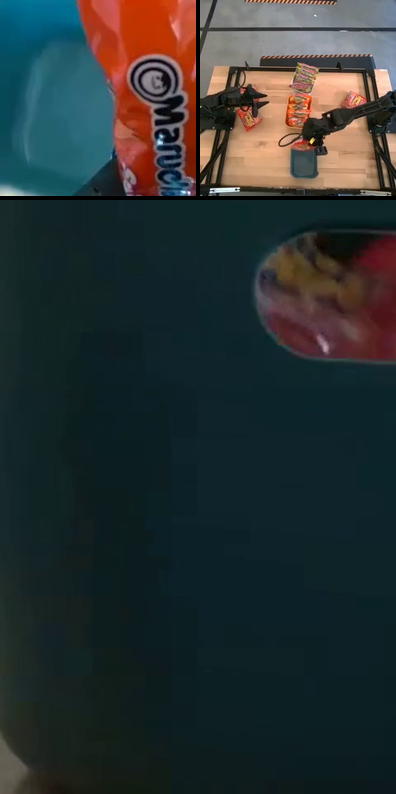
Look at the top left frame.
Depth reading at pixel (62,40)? 28.9 centimeters
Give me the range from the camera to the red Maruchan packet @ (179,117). 5.9 centimeters
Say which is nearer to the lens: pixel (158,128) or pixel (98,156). pixel (158,128)
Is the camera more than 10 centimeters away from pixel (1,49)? yes
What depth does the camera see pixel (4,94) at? 27.8 centimeters
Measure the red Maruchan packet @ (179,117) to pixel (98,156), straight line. 21.5 centimeters
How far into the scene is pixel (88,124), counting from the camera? 27.6 centimeters
